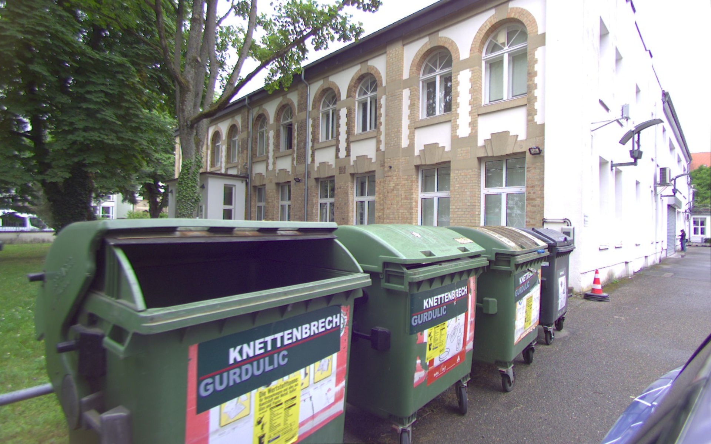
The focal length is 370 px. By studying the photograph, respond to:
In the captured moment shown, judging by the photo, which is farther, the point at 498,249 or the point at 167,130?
the point at 167,130

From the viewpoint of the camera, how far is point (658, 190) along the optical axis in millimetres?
17142

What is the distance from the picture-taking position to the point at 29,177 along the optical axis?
36.4ft

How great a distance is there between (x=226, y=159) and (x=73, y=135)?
9.58 m

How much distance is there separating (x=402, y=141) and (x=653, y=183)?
11517 millimetres

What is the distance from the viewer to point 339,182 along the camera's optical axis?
13949 millimetres

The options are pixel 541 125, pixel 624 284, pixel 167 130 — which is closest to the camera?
pixel 541 125

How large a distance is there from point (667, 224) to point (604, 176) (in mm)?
15934

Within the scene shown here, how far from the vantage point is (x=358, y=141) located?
13.4 meters

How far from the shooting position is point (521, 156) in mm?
9824

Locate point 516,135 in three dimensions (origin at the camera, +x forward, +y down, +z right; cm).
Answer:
(931, -201, 418)

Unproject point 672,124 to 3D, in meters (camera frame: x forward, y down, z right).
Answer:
(23.01, -5.60, 20.13)

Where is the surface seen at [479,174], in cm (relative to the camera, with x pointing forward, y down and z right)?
(1010, -115, 355)

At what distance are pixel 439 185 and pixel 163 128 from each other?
398 inches

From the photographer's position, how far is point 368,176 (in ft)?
44.1

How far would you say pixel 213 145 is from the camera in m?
22.4

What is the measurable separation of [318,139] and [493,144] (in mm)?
7640

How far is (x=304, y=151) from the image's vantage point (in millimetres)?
15369

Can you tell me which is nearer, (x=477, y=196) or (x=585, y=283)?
(x=585, y=283)

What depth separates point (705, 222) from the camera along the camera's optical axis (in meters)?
47.6

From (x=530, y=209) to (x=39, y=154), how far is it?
16606mm

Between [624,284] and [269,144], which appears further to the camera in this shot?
[269,144]

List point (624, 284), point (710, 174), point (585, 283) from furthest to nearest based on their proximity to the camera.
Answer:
point (710, 174) → point (624, 284) → point (585, 283)
